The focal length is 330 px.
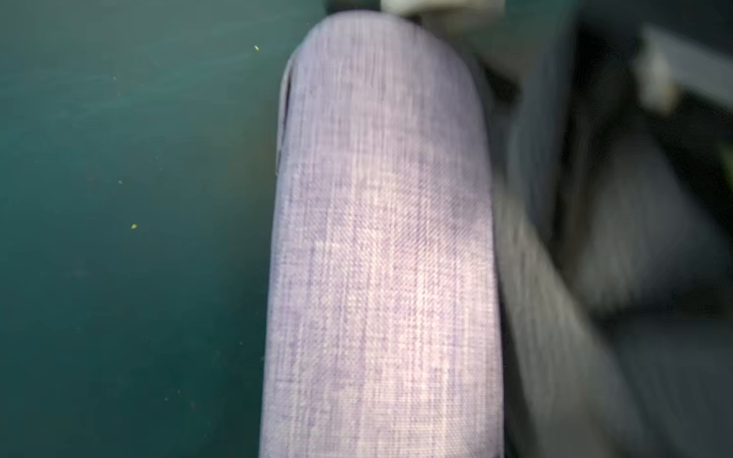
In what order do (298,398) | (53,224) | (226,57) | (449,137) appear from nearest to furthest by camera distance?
1. (298,398)
2. (449,137)
3. (53,224)
4. (226,57)

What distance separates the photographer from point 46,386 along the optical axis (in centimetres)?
9.8

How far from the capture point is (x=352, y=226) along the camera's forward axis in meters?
0.08

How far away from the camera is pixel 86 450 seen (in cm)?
9.3

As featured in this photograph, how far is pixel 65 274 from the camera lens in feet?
0.36

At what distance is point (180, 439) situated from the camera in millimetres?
95

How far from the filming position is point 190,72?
13.5 centimetres

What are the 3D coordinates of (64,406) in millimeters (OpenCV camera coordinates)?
(-89, 49, 97)

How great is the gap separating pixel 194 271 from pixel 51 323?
0.04m

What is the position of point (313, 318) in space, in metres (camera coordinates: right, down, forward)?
(-0.012, 0.020, 0.075)

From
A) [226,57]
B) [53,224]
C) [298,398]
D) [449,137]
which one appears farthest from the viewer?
[226,57]

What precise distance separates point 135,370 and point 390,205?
0.09 meters

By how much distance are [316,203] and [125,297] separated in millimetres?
74

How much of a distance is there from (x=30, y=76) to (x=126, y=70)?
0.03 m

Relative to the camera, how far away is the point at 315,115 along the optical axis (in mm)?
89

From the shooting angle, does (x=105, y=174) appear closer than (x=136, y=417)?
No

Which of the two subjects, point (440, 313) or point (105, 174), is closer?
point (440, 313)

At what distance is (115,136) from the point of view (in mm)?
125

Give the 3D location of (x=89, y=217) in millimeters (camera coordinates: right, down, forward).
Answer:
(-93, -3, 115)

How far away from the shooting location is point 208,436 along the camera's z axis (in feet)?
0.31

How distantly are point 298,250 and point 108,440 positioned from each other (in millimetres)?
80

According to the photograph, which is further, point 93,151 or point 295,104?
point 93,151
